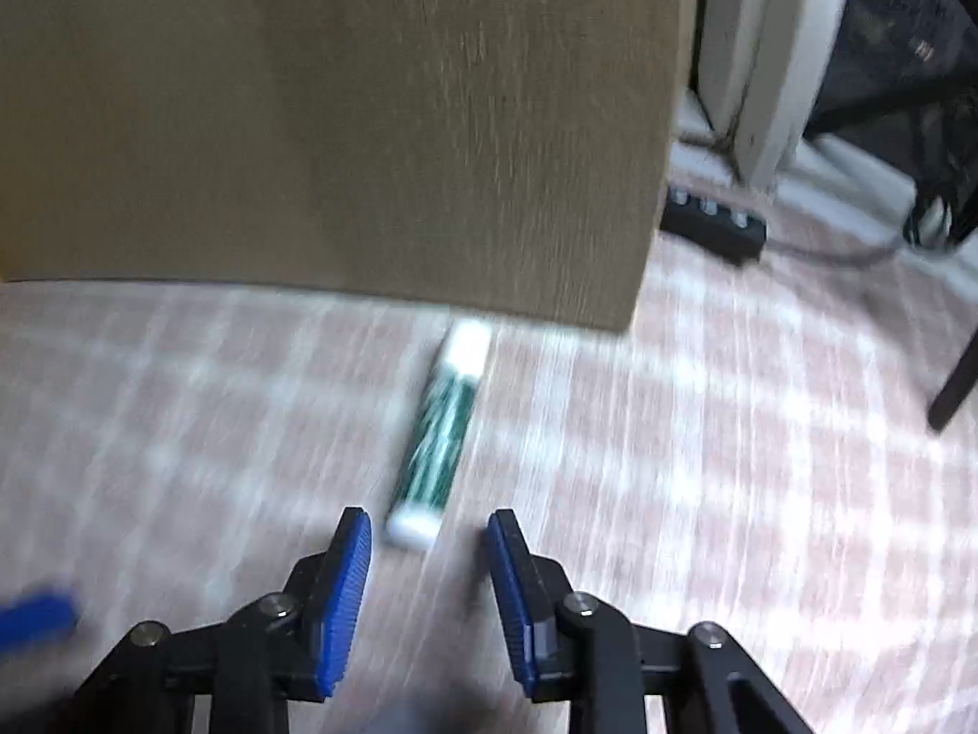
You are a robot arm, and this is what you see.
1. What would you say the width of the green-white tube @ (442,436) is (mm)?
15 millimetres
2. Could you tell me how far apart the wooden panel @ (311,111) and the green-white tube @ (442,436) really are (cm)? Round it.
10 centimetres
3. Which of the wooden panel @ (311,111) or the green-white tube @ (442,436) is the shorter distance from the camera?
the wooden panel
